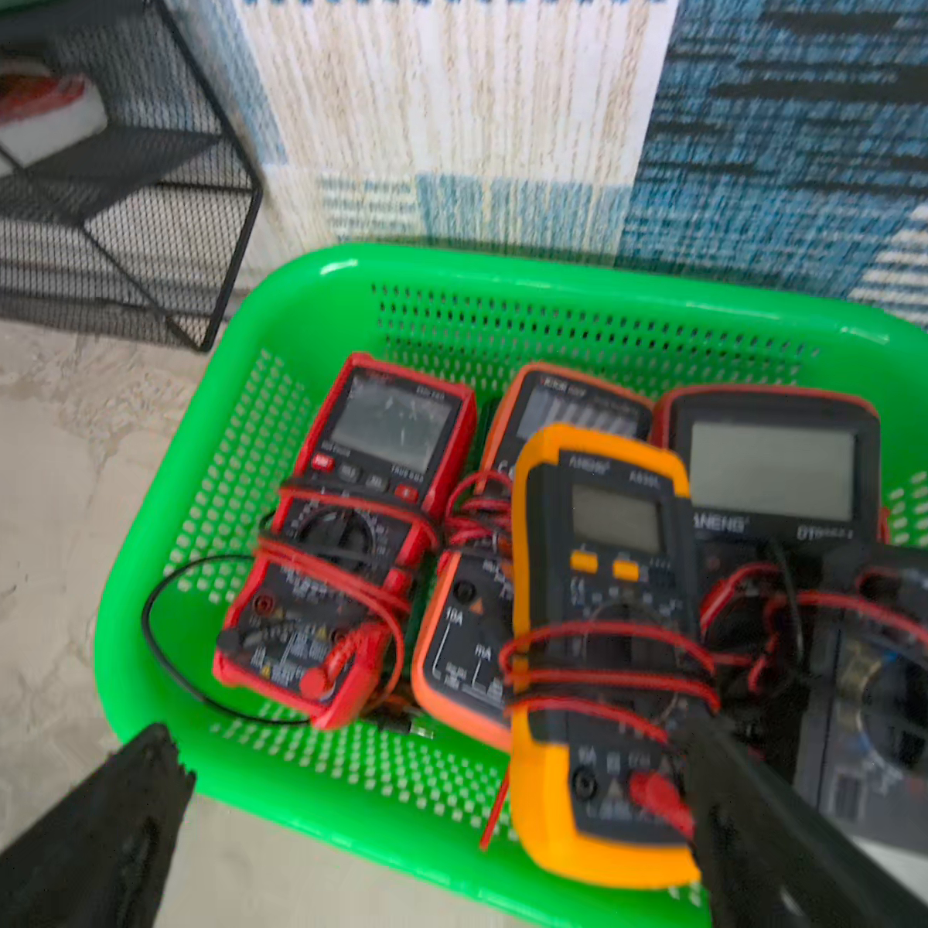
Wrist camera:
The side of the image the green basket located at (462, 317) must move toward to reach the orange-and-grey ANENG handheld multimeter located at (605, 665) is the right.
The vertical direction in the picture that takes the orange-and-grey ANENG handheld multimeter to the green basket located at (462, 317) is up.
Pushing the green basket located at (462, 317) to the orange-and-grey ANENG handheld multimeter moves it, in depth from the camera, closer
